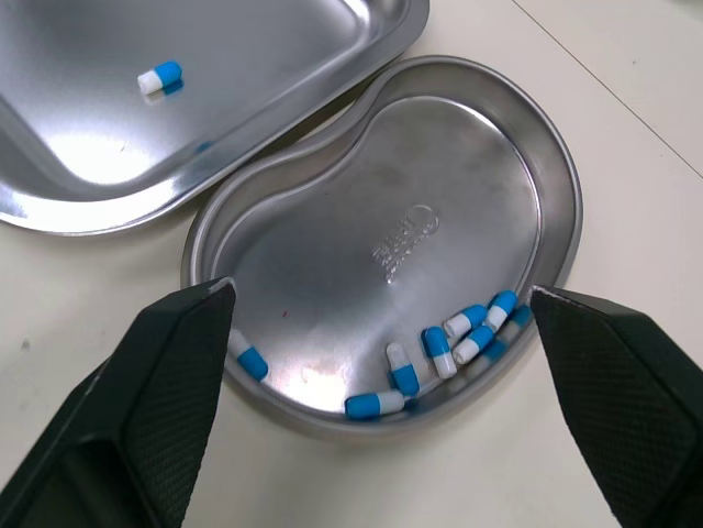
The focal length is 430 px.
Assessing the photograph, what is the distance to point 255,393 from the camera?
13.1 cm

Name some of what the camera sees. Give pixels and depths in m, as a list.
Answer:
- sorted blue-white capsules (438, 350): 0.164 m
- lone blue-white capsule (158, 76): 0.173 m

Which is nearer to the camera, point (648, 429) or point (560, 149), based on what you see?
point (648, 429)

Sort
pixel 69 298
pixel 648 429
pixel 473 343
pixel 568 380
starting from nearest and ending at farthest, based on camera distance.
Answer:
pixel 648 429
pixel 568 380
pixel 69 298
pixel 473 343

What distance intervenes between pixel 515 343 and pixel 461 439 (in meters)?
0.04

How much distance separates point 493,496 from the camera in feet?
0.51

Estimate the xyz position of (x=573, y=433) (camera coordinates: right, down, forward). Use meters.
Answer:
(0.044, 0.033, 0.083)

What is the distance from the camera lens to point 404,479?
15.3cm

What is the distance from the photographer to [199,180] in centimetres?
14.6

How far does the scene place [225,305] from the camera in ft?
0.31

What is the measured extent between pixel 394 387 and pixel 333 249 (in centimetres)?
5.9

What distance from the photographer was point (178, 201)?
0.14 m

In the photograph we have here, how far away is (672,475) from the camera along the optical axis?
0.06 meters

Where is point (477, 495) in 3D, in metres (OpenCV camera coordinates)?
(0.046, 0.084, 0.155)

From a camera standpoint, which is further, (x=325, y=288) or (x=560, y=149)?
(x=560, y=149)

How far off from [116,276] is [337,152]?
0.314 ft

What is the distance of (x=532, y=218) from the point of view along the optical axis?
0.20 metres

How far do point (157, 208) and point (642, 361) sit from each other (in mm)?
135
